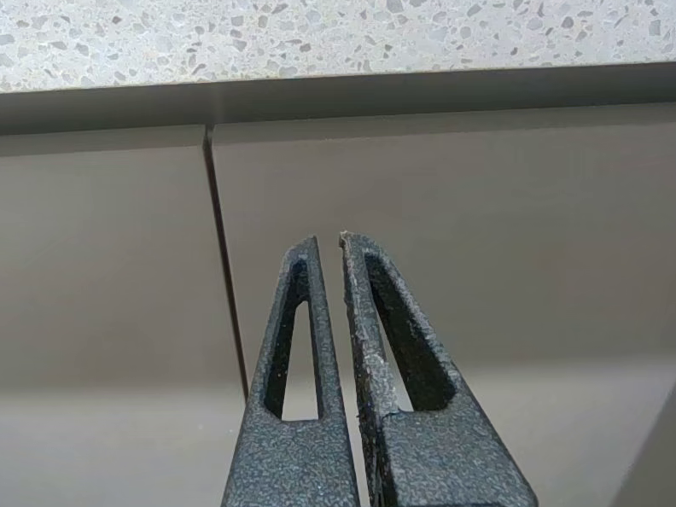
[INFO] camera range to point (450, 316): 313 millimetres.
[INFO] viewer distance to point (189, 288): 285 millimetres.
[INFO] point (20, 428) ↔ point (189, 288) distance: 159 millimetres.
